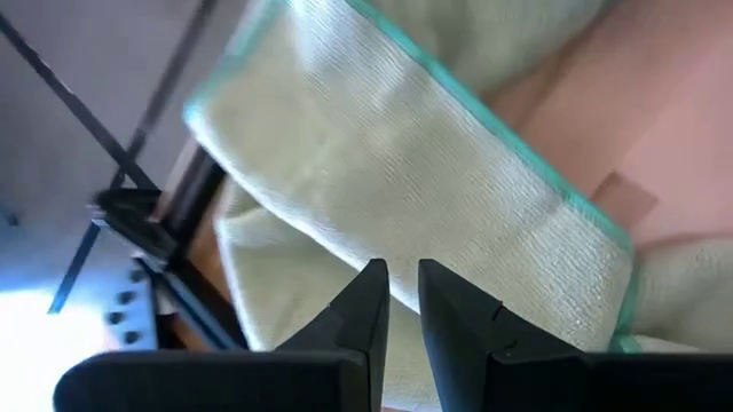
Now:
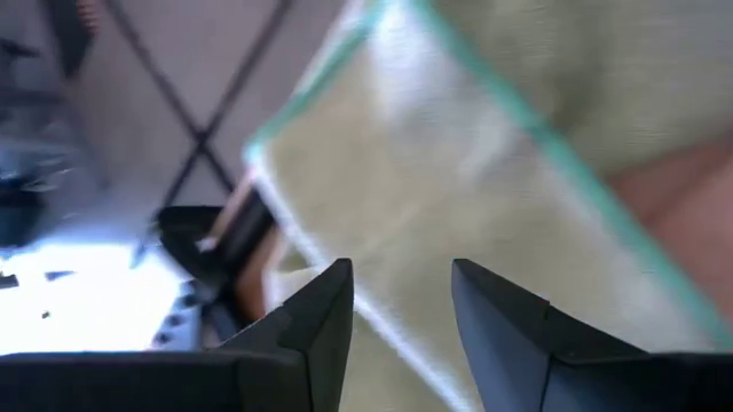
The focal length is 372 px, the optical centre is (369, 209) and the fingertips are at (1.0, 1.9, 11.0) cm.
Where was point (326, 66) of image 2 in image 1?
[254, 29]
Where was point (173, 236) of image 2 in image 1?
[116, 214]
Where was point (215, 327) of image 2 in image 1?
[172, 292]
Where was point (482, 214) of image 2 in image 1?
[393, 133]
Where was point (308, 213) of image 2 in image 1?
[250, 157]
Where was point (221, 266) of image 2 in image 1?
[170, 234]
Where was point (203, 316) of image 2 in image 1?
[154, 286]
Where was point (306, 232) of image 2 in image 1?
[250, 174]
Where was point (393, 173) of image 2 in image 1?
[321, 114]
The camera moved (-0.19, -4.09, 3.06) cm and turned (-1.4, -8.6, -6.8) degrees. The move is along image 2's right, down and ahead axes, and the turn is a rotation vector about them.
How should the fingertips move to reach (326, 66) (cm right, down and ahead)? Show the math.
In image 1: (254, 29)
Lens distortion: small
Corrected for the turn = (254, 29) rotated by (1.4, 8.6, 6.8) degrees = (334, 14)
Disparity in y = 14 − 66 = -52 px
Pixels from centre = 14 − 209 = -195 px
Depth = (focal length × move down − pixels from centre × move ahead) ÷ disparity = (372 × (-4.09) − (-195) × 3.06) ÷ (-52) = (-1521.48 − (-596.7)) ÷ (-52) = -924.78 ÷ (-52) = 17.8 cm
Right of the camera = (x − centre x) × depth ÷ focal length = (326 − 369) × 17.8 ÷ 372 = -2.1 cm
Down from the camera = (y − centre y) × depth ÷ focal length = (66 − 209) × 17.8 ÷ 372 = -6.8 cm
From the fingertips = (right, down, depth) − fingertips = (-2.1, -6.8, 17.8) − (1.0, 1.9, 11.0) = (-3.1, -8.7, 6.8) cm
If I closed now, would that point be between the fingertips? no
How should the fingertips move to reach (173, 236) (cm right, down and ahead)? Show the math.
In image 1: (116, 214)
Lens distortion: small
Corrected for the turn = (116, 214) rotated by (1.4, 8.6, 6.8) degrees = (192, 180)
Disparity in y = 180 − 236 = -56 px
Pixels from centre = 180 − 209 = -29 px
Depth = (focal length × move down − pixels from centre × move ahead) ÷ disparity = (372 × (-4.09) − (-29) × 3.06) ÷ (-56) = (-1521.48 − (-88.74)) ÷ (-56) = -1432.74 ÷ (-56) = 25.6 cm
Right of the camera ≈ -13.7 cm
Down from the camera ≈ 1.9 cm
From the fingertips = (right, down, depth) − fingertips = (-13.7, 1.9, 25.6) − (1.0, 1.9, 11.0) = (-14.7, 0.0, 14.6) cm
If I closed now, would that point be between the fingertips? no
